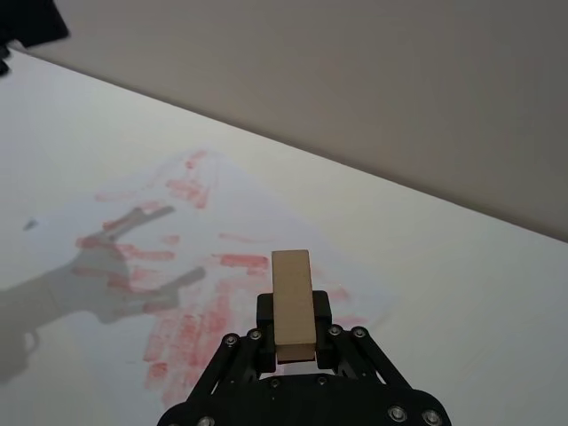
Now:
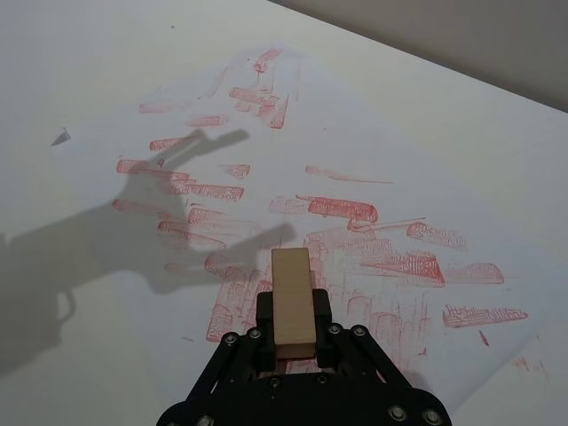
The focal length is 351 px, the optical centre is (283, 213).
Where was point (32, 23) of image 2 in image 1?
[8, 134]
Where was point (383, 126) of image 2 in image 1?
[275, 203]
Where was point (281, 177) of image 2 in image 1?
[202, 242]
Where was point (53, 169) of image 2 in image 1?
[22, 246]
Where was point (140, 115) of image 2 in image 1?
[96, 202]
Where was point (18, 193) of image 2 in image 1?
out of view
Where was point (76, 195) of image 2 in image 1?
[41, 265]
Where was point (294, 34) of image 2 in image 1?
[215, 140]
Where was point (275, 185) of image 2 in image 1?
[198, 248]
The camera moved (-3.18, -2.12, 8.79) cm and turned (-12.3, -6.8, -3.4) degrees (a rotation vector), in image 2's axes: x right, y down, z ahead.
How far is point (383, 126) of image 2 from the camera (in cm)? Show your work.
Match in image 1: (275, 203)
Lens distortion: small
Corrected for the turn = (275, 203) rotated by (12.3, 6.8, 3.4) degrees = (320, 126)
Shift in x = 320 - 383 = -63 px
Pixels from centre = 320 - 283 = 37 px
Depth = (focal length * move right - pixels from centre * move ahead) / shift = (351 * (-3.18) - 37 * 8.79) / (-63) = (-1116.18 - 325.23) / (-63) = -1441.41 / (-63) = 22.9 cm
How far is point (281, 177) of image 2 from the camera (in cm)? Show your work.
Match in image 1: (202, 242)
Lens distortion: small
Corrected for the turn = (202, 242) rotated by (12.3, 6.8, 3.4) degrees = (245, 163)
Shift in x = 245 - 281 = -36 px
Pixels from centre = 245 - 283 = -38 px
Depth = (focal length * move right - pixels from centre * move ahead) / shift = (351 * (-3.18) - (-38) * 8.79) / (-36) = (-1116.18 - (-334.02)) / (-36) = -782.16 / (-36) = 21.7 cm
